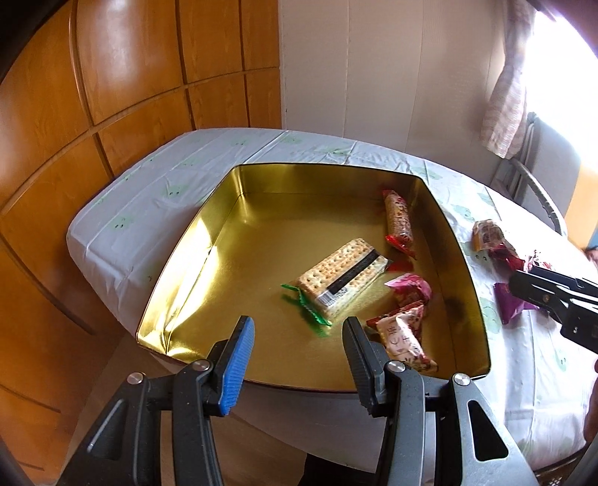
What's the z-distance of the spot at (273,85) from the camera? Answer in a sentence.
From where the picture was taken, the spot at (273,85) is about 105.2 cm away.
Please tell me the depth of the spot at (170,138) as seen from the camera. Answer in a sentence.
The camera is separated from the spot at (170,138) by 63.2 cm.
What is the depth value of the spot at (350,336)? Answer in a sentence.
The spot at (350,336) is at a depth of 9.7 cm.
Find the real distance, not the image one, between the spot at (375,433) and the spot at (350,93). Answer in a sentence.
As the crow flies, the spot at (375,433) to the spot at (350,93) is 142.2 cm.
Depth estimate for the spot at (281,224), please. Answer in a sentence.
The z-distance from the camera to the spot at (281,224) is 28.8 cm.
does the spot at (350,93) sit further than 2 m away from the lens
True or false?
false
